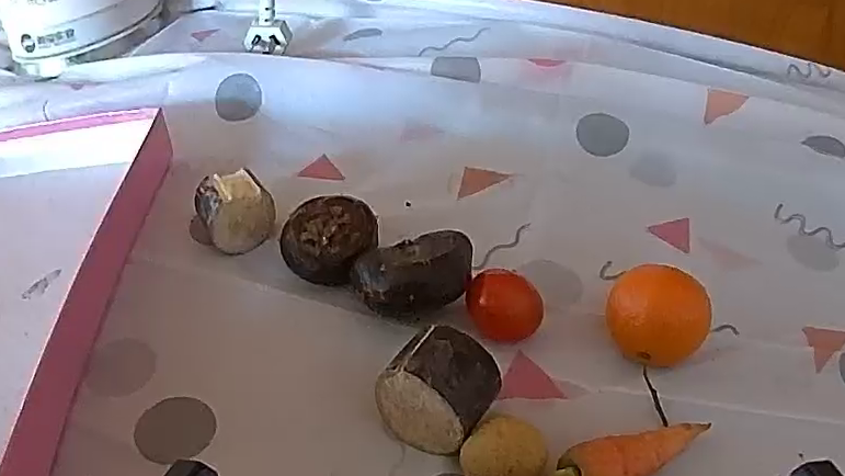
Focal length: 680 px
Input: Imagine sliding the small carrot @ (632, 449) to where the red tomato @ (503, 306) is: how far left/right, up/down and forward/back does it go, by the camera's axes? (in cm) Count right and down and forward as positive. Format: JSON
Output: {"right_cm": -4.3, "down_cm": -4.5, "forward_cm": 4.3}
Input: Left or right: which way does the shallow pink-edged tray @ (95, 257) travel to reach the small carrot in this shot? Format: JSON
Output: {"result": "right"}
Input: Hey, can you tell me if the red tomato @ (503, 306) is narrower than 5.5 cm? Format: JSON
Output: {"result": true}
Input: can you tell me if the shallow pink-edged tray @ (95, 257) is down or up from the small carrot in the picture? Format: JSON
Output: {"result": "up"}
